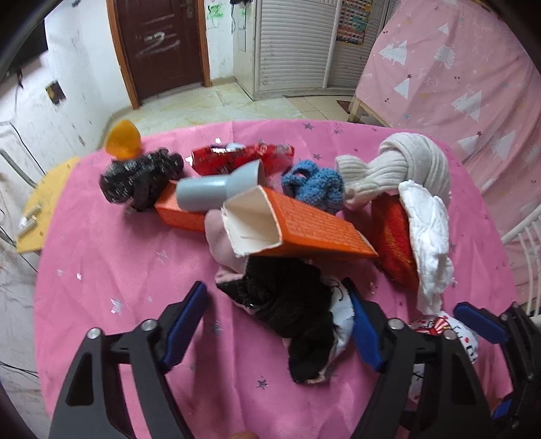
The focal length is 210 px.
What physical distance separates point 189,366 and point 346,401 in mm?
96

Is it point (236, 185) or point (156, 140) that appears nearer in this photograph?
point (236, 185)

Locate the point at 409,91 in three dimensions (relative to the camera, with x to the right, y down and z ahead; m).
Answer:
(0.880, -0.891, 0.880)

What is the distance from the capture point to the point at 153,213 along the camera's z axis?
0.142 m

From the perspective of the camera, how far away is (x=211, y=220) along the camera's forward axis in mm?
97

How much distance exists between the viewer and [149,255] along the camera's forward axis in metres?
0.127

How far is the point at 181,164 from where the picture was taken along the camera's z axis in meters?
0.142

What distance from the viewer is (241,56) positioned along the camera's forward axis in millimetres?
1391

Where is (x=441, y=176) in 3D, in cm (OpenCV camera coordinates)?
(12.5, -3.9, 11.1)

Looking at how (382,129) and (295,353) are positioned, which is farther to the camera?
(382,129)

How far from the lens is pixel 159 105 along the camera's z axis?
160.8 centimetres

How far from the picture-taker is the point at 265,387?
0.304 feet

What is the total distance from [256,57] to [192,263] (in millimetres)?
1795

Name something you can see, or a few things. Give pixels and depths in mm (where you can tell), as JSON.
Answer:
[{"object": "pink tablecloth", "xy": [112, 256], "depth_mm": 123}, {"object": "red wrapper", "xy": [236, 158], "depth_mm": 107}, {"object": "black bag", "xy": [138, 178], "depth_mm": 114}, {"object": "grey tube", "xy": [216, 188], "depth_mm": 98}, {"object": "yellow chair", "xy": [37, 216]}, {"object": "orange carton", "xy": [304, 230], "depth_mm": 68}]

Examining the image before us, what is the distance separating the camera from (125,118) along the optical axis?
1.528 meters

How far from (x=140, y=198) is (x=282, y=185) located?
0.095 meters

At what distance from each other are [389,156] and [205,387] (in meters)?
0.184
